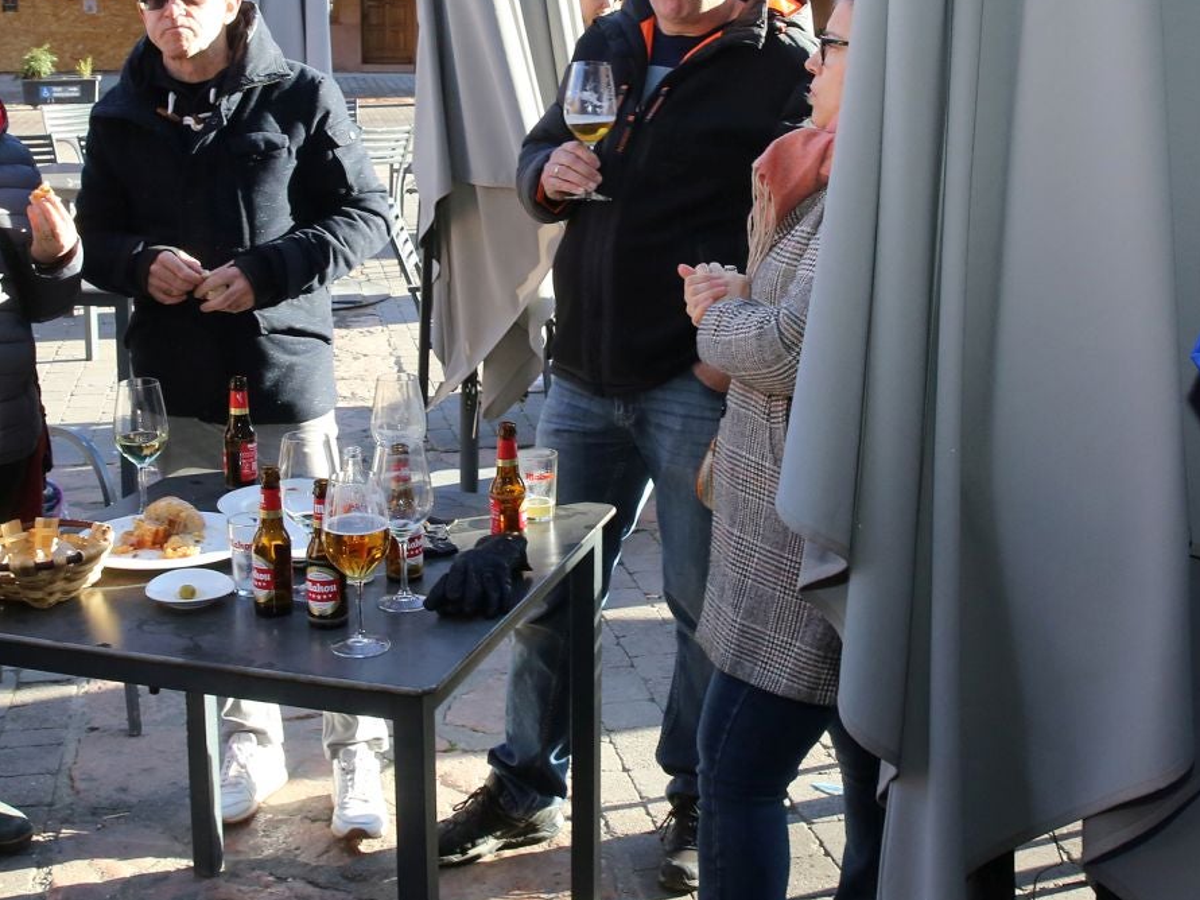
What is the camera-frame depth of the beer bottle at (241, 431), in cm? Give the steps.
Opposite edges: (241, 375), (241, 487)
True size across the view ≈ 23.2 cm
Apparent size = 487 − 375 = 112 px
Focal length ≈ 1620 px
Distance from the camera = focal length × true size / apparent size = 1620 × 23.2 / 112 = 335.6 cm
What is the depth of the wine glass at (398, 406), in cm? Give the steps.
Opposite edges: (395, 367), (395, 442)
True size across the view ≈ 14.3 cm
Apparent size = 442 − 367 = 75 px
Distance from the camera = focal length × true size / apparent size = 1620 × 14.3 / 75 = 308.9 cm
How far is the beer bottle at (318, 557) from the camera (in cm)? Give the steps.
Opposite edges: (317, 479), (327, 628)
True size across the view ≈ 24.1 cm
Apparent size = √((327 − 317)² + (628 − 479)²) = 149 px
Distance from the camera = focal length × true size / apparent size = 1620 × 24.1 / 149 = 262.0 cm
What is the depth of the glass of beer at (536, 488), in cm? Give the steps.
Opposite edges: (538, 446), (542, 524)
True size across the view ≈ 15.4 cm
Apparent size = √((542 − 538)² + (524 − 446)²) = 78 px
Distance from the camera = focal length × true size / apparent size = 1620 × 15.4 / 78 = 319.8 cm
